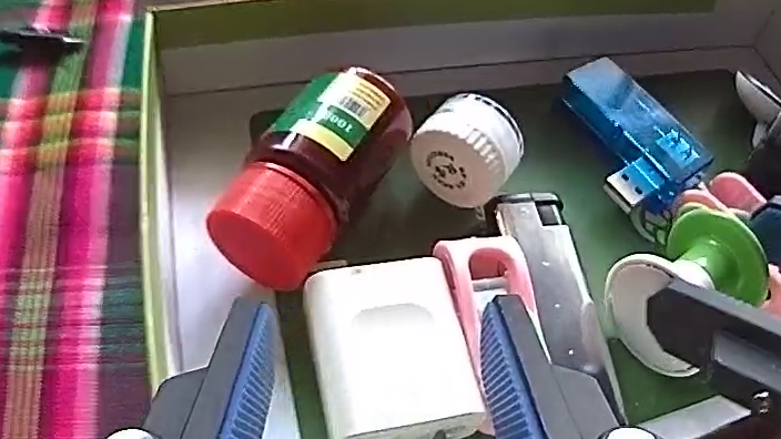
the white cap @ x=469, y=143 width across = 0.03 m
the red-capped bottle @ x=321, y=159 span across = 0.03 m
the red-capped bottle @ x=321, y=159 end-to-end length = 0.06 m
